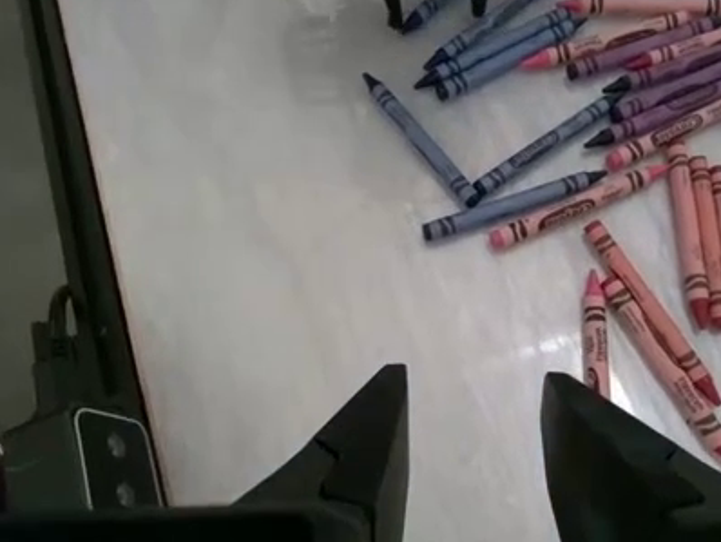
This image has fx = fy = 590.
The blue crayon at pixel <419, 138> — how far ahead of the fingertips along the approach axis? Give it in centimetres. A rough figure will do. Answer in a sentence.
The axial distance from the jaws to the blue crayon at pixel <419, 138> is 19 centimetres.
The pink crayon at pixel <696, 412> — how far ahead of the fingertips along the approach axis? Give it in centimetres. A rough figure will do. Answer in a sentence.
The axial distance from the jaws to the pink crayon at pixel <696, 412> is 9 centimetres.
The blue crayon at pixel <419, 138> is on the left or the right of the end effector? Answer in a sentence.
Relative to the gripper, the blue crayon at pixel <419, 138> is on the left.
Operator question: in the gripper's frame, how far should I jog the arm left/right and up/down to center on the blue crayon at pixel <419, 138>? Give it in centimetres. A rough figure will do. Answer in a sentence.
To center the blue crayon at pixel <419, 138> on the tool axis, the gripper moves 1 centimetre left and 3 centimetres up.
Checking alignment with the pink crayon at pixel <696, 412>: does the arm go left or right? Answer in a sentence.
In the photo, the pink crayon at pixel <696, 412> is found to the right of the gripper.
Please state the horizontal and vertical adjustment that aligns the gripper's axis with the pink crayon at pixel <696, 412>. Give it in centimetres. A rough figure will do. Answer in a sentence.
The in-plane displacement from the gripper axis to the pink crayon at pixel <696, 412> amounts to 9 centimetres right and 6 centimetres down.
